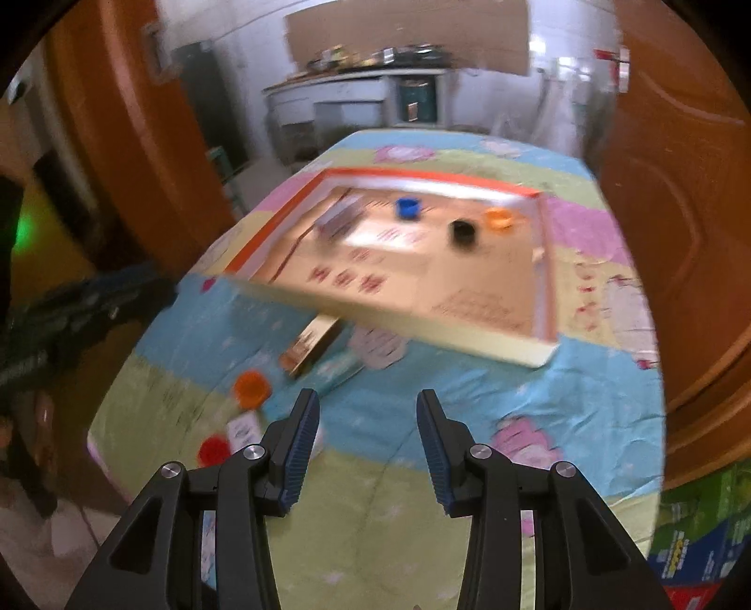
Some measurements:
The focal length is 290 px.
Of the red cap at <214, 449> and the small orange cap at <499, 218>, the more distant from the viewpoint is the small orange cap.
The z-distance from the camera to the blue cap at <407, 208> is 31.0 centimetres.
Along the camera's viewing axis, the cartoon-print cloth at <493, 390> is 18.7 centimetres out.
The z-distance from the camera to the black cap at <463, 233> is 26.6 centimetres.
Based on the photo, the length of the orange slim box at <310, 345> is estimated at 5.7 centimetres.
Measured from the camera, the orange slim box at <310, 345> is 21.6 centimetres away.
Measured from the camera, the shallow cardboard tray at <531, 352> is 17.9 centimetres away.
